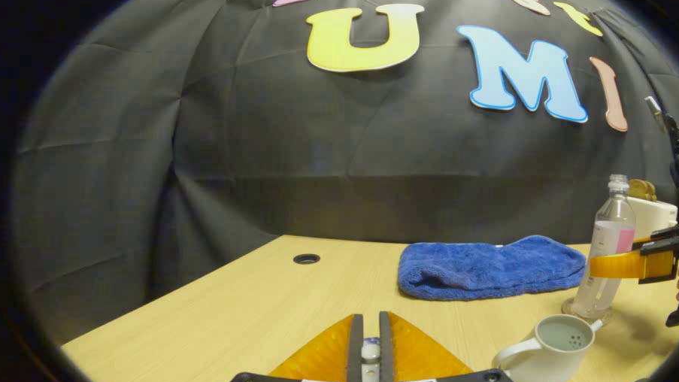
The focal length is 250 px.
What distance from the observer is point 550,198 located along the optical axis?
45.3cm

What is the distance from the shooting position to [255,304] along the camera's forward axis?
0.30 meters

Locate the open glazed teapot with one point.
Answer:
[553, 356]

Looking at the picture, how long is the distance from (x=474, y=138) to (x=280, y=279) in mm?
555

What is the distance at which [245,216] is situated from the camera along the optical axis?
69.1 cm

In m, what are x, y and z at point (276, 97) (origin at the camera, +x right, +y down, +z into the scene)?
(-0.179, -0.294, 0.605)

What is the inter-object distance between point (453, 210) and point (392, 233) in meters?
0.17

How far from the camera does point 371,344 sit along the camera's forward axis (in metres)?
0.09

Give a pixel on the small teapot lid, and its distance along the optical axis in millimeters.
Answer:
[370,367], 75 millimeters

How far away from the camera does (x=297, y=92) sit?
1.949 ft

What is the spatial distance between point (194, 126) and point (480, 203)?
86.9cm

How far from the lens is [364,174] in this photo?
1.944 ft

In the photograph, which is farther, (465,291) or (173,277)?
(173,277)

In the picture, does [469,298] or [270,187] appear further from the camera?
[270,187]

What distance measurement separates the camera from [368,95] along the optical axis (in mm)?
566

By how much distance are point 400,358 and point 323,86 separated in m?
0.65

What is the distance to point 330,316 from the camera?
0.903ft

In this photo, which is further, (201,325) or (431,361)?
(201,325)

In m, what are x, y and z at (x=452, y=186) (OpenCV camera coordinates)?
(0.271, -0.015, 0.536)
